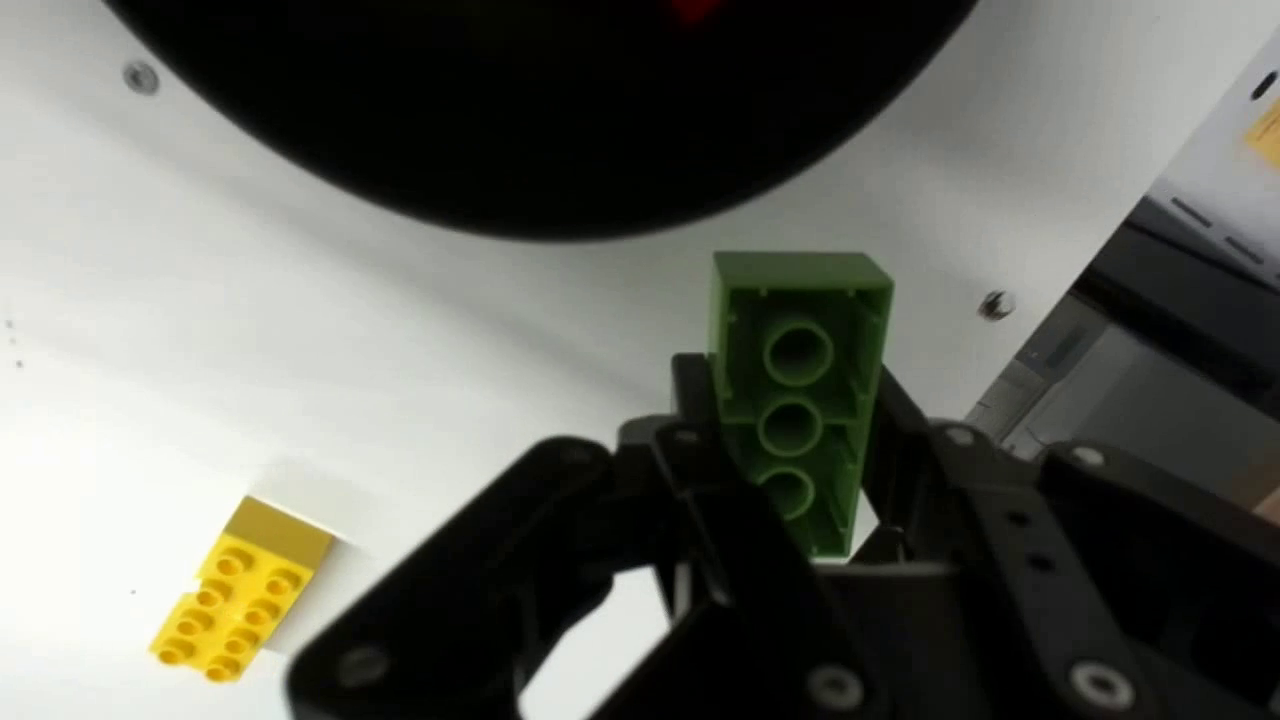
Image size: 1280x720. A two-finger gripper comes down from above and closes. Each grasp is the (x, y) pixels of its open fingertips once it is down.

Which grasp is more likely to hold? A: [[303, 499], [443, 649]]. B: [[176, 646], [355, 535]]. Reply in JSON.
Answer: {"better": "B", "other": "slips"}

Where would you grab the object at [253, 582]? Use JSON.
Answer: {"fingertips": [[170, 549], [317, 612]]}

